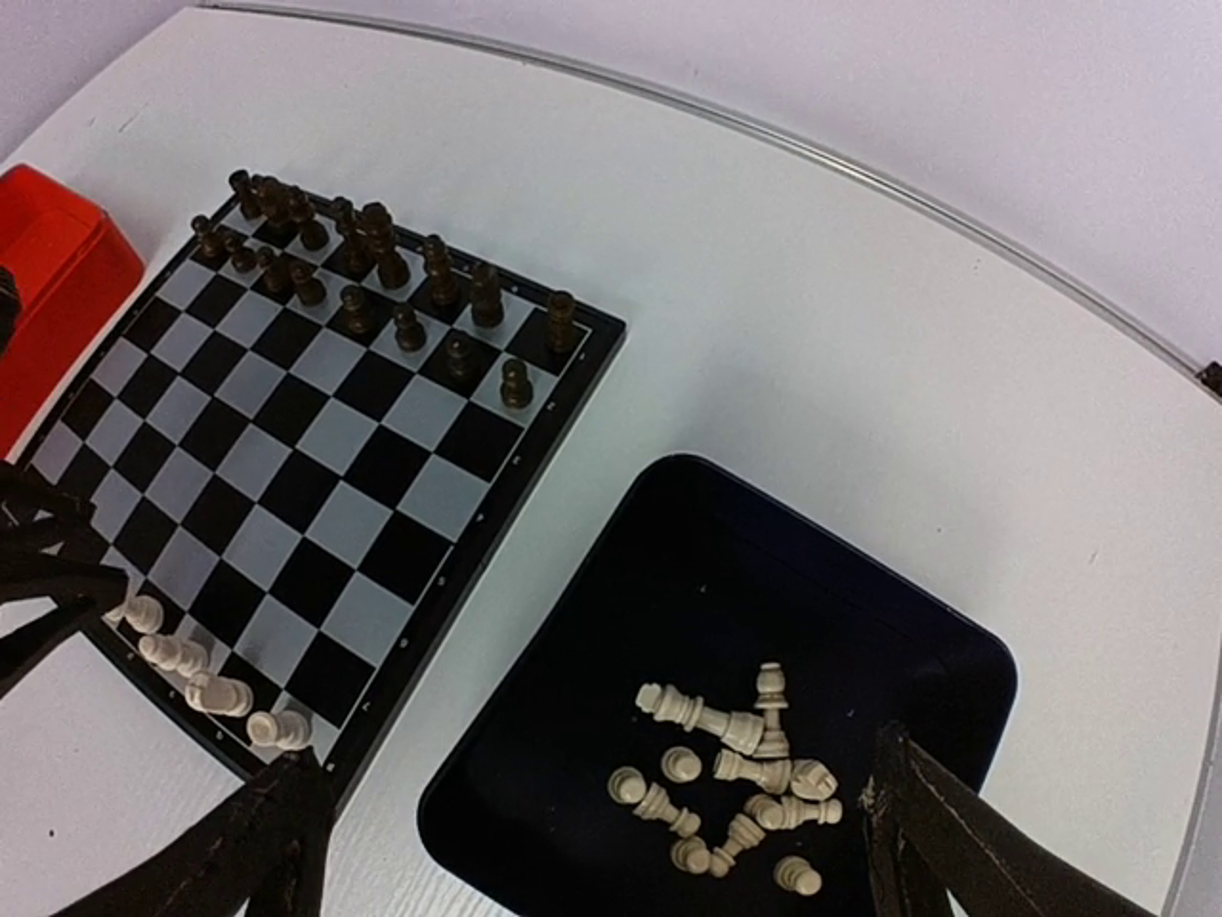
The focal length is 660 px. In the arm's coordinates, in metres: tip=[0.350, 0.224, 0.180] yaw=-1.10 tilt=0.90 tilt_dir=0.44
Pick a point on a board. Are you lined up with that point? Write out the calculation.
Board: at (294, 478)
Going straight down, the gripper lands at: (578, 763)
Error right in the image ≈ -0.135 m
Error up in the image ≈ 0.124 m
Image right, in the arm's axes = (cos(yaw), sin(yaw)) = (cos(-1.10), sin(-1.10)) = (0.454, -0.891)
Image up, in the arm's axes = (-sin(yaw), cos(yaw)) = (0.891, 0.454)
Move = error right * image right + error up * image up = -0.135 * (0.454, -0.891) + 0.124 * (0.891, 0.454) = (0.049, 0.177) m
Target = tip + move = (0.350, 0.224) + (0.049, 0.177) = (0.399, 0.401) m
Length of the move = sqrt(0.049^2 + 0.177^2) = 0.184 m
Lined up (within 0.02 m)? 0.184 >= 0.02, so no
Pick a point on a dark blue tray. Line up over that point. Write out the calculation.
Dark blue tray: at (707, 581)
Going straight down, the gripper lands at: (578, 763)
Error right in the image ≈ 0.060 m
Error up in the image ≈ 0.080 m
Image right, in the arm's axes = (cos(yaw), sin(yaw)) = (cos(-1.10), sin(-1.10)) = (0.454, -0.891)
Image up, in the arm's axes = (-sin(yaw), cos(yaw)) = (0.891, 0.454)
Move = error right * image right + error up * image up = 0.060 * (0.454, -0.891) + 0.080 * (0.891, 0.454) = (0.099, -0.017) m
Target = tip + move = (0.350, 0.224) + (0.099, -0.017) = (0.449, 0.207) m
Length of the move = sqrt(0.099^2 + (-0.017)^2) = 0.100 m
Lined up already (within 0.02 m)? 0.100 >= 0.02, so no
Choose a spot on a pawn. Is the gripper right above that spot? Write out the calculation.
Pawn: at (308, 285)
Going straight down, the gripper lands at: (578, 763)
Error right in the image ≈ -0.145 m
Error up in the image ≈ 0.230 m
Image right, in the arm's axes = (cos(yaw), sin(yaw)) = (cos(-1.10), sin(-1.10)) = (0.454, -0.891)
Image up, in the arm's axes = (-sin(yaw), cos(yaw)) = (0.891, 0.454)
Move = error right * image right + error up * image up = -0.145 * (0.454, -0.891) + 0.230 * (0.891, 0.454) = (0.139, 0.234) m
Target = tip + move = (0.350, 0.224) + (0.139, 0.234) = (0.489, 0.458) m
Length of the move = sqrt(0.139^2 + 0.234^2) = 0.272 m
Lined up (within 0.02 m)? 0.272 >= 0.02, so no
